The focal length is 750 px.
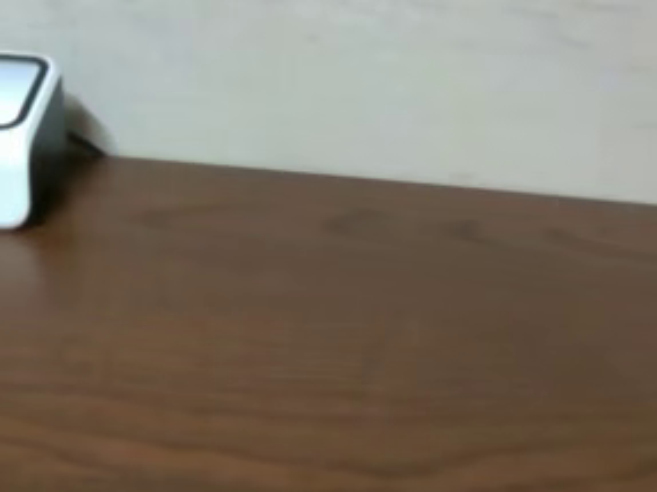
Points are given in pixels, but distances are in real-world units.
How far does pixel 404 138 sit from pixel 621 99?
167mm

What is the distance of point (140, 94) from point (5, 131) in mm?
135

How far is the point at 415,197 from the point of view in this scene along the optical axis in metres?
0.578

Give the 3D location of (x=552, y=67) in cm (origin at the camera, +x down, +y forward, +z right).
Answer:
(-13.3, 56.0, 16.8)

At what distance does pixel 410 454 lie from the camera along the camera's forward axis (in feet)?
1.092

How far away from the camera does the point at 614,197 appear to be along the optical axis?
604mm

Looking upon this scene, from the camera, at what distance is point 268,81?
1.879ft

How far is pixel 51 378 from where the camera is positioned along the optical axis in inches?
14.12

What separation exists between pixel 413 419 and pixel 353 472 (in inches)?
1.86

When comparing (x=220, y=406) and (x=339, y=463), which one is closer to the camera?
(x=339, y=463)

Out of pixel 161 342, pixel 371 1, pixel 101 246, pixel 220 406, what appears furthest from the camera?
pixel 371 1

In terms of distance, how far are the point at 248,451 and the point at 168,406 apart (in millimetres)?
48

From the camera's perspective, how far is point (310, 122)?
0.586 meters

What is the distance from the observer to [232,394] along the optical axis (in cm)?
36.0

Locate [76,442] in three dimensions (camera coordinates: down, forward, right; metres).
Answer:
(0.087, 0.323, -0.111)

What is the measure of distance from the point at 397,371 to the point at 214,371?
0.309ft

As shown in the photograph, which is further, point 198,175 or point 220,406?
point 198,175

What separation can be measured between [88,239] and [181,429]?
0.627 ft

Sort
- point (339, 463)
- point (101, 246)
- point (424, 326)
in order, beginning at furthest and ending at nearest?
point (101, 246), point (424, 326), point (339, 463)

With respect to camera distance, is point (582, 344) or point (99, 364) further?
point (582, 344)

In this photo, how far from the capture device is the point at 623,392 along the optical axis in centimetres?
38.5

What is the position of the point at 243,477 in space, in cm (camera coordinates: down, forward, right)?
(9.9, 31.4, -3.6)

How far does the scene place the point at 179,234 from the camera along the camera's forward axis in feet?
1.631
